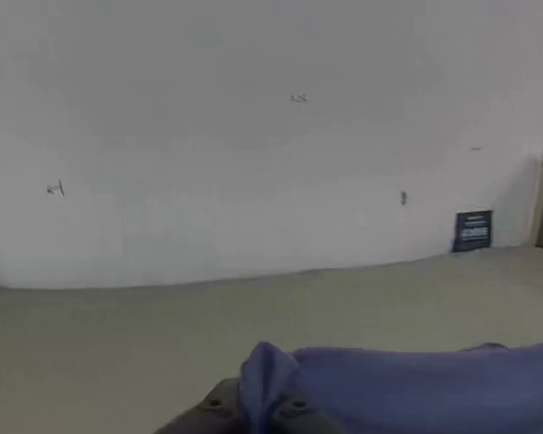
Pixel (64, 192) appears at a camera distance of 87 centimeters.
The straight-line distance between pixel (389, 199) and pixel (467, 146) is 33 centimeters.
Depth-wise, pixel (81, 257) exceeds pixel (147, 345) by 25 centimeters.
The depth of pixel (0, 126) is 78 centimeters.
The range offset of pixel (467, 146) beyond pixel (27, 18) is 36 centimeters.
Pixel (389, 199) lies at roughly 107 centimeters from the camera.
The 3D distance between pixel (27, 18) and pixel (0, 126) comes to 29 centimeters.
